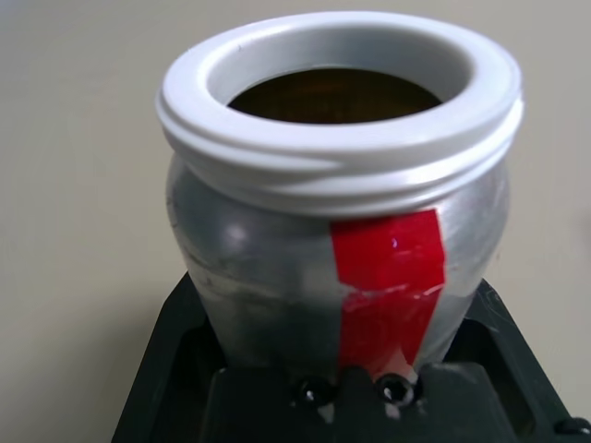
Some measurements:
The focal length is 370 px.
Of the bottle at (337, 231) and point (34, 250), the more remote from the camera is point (34, 250).
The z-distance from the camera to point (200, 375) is 8.6 centimetres.
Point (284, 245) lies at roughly 6.3 centimetres from the camera.
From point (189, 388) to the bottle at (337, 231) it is 5.1 centimetres.
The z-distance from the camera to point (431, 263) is 6.3 centimetres.
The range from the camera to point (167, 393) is 7.4 centimetres.
